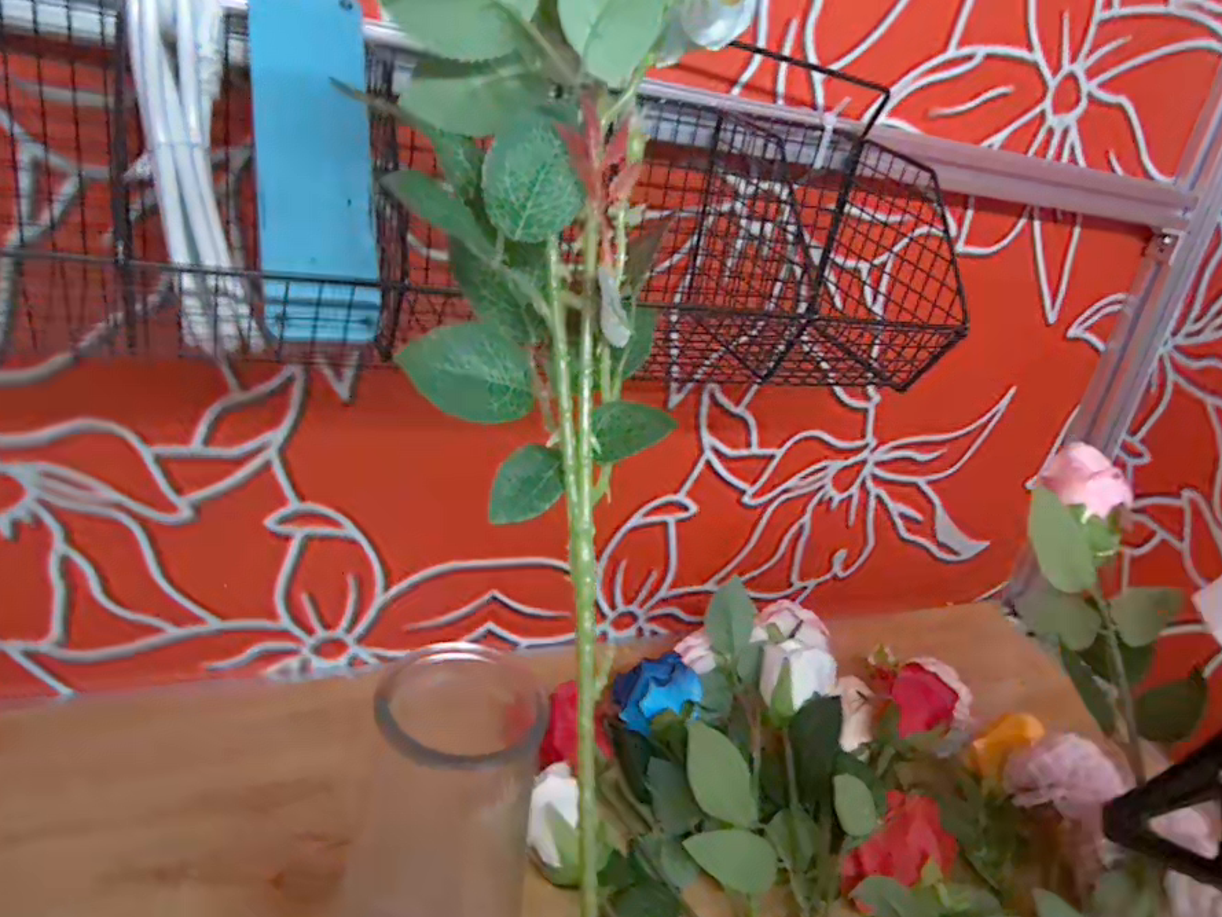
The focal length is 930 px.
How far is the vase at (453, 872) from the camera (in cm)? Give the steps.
Actual span: about 7.3 cm
Edge pixels: (346, 858), (522, 882)
Span in pixels = sqrt((522 - 346)^2 + (882 - 858)^2) = 178 px
Depth = focal length * actual span / span in pixels = 930 * 7.3 / 178 = 38.1 cm
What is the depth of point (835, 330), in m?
0.718
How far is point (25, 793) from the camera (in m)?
0.515
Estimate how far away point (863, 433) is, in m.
0.806
